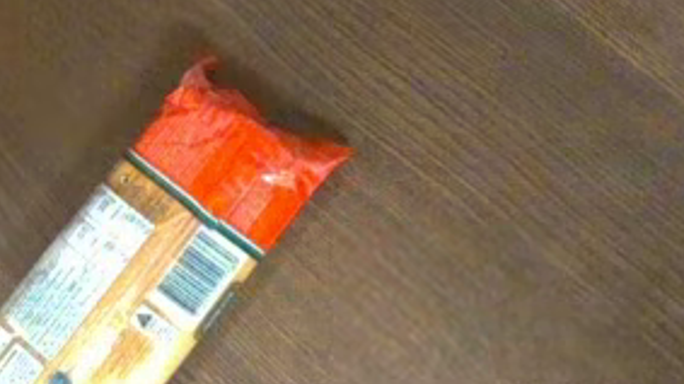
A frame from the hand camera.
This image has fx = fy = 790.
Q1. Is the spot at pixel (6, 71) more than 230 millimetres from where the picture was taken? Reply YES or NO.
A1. YES.

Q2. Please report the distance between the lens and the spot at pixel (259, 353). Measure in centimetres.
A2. 38.5 centimetres.

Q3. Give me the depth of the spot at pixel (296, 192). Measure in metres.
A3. 0.372 metres.

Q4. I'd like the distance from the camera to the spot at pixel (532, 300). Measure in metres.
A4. 0.398 metres.

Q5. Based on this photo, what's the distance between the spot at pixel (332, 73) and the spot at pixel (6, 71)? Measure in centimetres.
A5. 17.1 centimetres.

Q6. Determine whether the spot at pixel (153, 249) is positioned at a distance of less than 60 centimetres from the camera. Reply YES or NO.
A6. YES.

